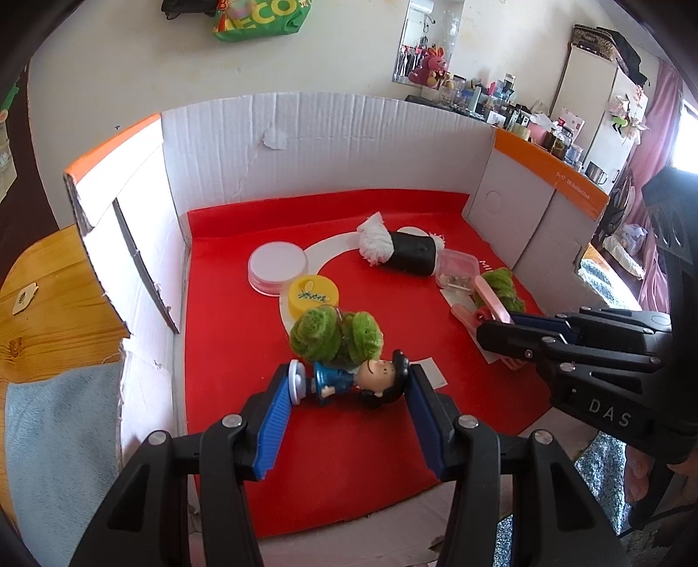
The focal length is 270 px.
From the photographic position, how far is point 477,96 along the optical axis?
822 millimetres

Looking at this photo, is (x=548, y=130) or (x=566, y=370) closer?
(x=566, y=370)

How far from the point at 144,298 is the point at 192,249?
0.084 m

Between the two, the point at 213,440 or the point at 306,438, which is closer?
the point at 213,440

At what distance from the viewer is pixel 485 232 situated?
0.233 meters

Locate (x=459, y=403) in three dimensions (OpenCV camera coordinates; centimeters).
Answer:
(5.9, 5.3, 12.6)

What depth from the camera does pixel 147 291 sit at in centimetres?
10.7

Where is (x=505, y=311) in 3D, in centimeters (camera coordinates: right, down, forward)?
(9.2, 0.5, 13.8)

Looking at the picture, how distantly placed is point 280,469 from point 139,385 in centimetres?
6.9

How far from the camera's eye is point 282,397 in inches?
3.73

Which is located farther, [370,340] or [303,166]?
[303,166]

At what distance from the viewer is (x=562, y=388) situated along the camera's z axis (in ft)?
0.244

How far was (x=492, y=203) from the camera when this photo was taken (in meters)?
0.218

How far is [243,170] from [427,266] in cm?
14.6

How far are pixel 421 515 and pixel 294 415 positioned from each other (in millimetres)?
74

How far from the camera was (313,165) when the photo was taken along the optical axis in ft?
0.581

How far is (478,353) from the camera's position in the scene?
5.83 inches

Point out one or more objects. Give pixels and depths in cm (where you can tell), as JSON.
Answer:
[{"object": "white lid", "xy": [277, 266], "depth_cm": 16.0}, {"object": "white cardboard box", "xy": [332, 140], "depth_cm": 16.7}, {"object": "red mat", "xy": [244, 393]}, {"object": "yellow cap", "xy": [314, 297], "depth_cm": 14.7}, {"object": "little doll figurine", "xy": [356, 382], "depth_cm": 11.2}]
